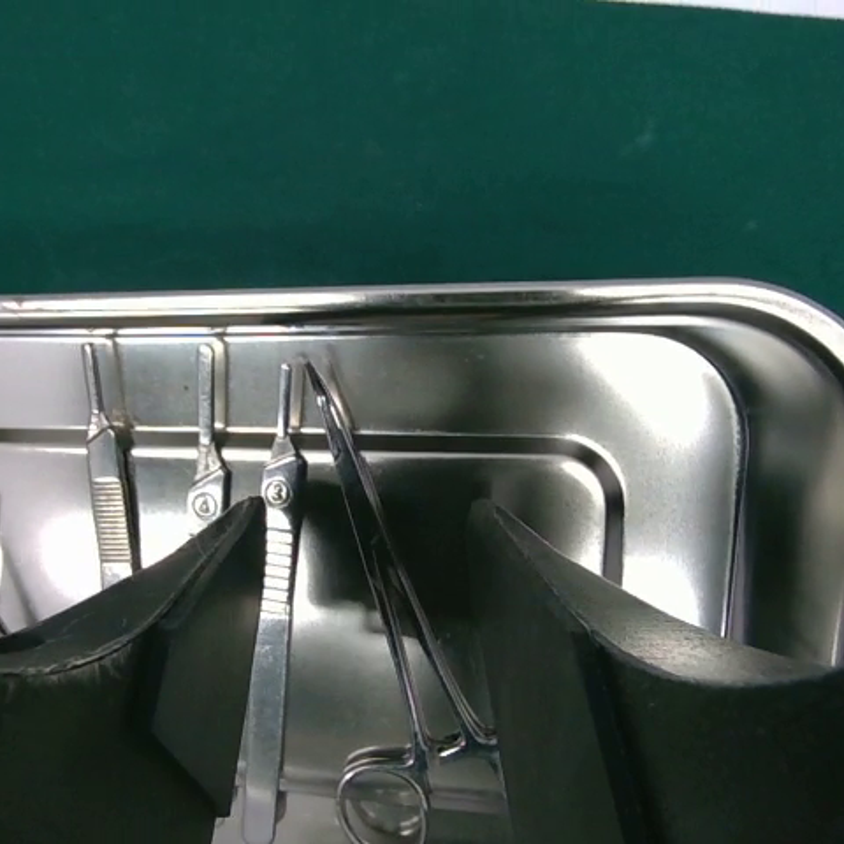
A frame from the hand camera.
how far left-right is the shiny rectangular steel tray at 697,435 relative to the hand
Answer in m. Something like 0.071 m to the right.
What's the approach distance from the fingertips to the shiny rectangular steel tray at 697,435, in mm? Looks like 12 mm.
